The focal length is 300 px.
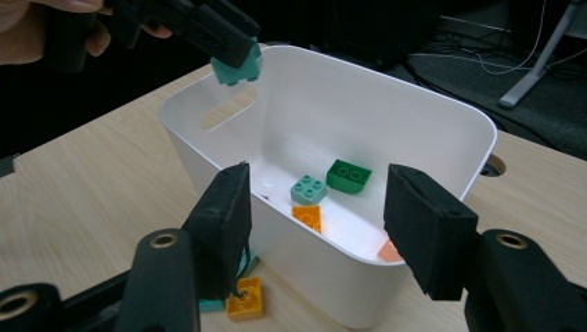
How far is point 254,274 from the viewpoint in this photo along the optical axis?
31.1 centimetres

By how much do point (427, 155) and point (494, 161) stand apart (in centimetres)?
18.7

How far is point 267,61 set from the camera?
14.04 inches

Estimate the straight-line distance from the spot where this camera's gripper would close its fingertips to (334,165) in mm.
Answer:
266

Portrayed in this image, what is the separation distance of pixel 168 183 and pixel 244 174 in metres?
0.36

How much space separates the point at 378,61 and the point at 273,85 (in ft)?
5.17

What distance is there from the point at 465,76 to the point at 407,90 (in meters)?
1.74

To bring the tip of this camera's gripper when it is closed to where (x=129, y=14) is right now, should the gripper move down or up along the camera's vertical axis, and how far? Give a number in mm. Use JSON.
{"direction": "up", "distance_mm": 91}

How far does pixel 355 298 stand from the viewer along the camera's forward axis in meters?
0.20

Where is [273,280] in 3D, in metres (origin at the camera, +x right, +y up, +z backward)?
(-0.020, -0.117, -0.307)

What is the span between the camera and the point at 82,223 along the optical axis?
1.219 feet

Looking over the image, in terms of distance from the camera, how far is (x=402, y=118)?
303 millimetres

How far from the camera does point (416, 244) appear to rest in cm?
7.9

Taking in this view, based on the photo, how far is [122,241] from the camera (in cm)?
35.0

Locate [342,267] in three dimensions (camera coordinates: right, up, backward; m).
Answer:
(0.030, -0.061, -0.179)

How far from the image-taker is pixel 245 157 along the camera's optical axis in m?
0.41

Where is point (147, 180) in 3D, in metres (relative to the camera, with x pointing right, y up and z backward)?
(-0.202, -0.021, -0.416)

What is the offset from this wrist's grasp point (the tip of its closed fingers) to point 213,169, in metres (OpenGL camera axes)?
(-0.067, 0.004, -0.111)

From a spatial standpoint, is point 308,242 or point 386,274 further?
point 308,242

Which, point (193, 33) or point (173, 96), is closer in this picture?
point (193, 33)

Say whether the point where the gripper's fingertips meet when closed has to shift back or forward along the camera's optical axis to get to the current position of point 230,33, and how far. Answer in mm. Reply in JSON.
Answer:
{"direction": "forward", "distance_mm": 76}

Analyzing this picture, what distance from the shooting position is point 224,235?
70 millimetres

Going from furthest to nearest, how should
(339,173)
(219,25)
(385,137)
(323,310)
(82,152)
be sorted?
(82,152) > (339,173) > (385,137) > (323,310) > (219,25)

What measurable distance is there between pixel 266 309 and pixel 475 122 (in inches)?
9.93

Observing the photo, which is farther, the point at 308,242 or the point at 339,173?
the point at 339,173

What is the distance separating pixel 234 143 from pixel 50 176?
0.942 feet

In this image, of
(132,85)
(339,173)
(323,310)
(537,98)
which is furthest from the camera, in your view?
(537,98)
